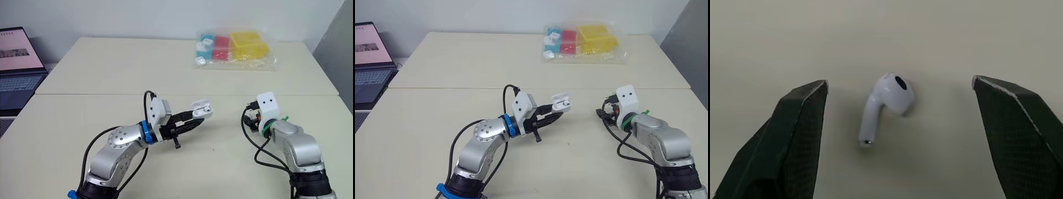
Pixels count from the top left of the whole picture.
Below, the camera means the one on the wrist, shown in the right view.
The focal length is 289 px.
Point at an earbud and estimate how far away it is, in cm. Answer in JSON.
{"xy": [888, 97], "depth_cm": 10.7}
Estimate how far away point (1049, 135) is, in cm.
6.3
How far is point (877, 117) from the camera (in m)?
0.108
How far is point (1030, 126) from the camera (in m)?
0.066
